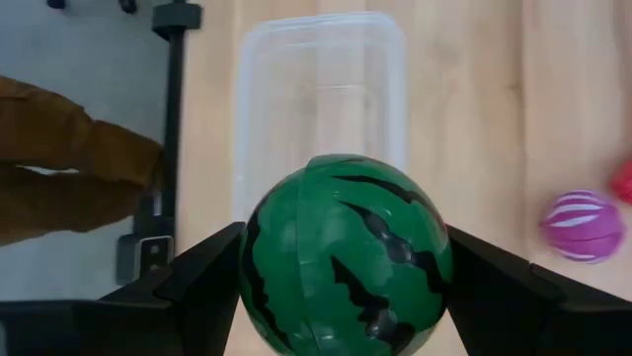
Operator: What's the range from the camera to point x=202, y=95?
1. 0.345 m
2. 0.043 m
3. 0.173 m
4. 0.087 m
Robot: 1.
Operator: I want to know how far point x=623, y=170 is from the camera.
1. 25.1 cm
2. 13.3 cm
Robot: 1.
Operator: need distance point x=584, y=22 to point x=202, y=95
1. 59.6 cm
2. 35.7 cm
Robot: 2.
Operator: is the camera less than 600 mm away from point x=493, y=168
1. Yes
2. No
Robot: 1.
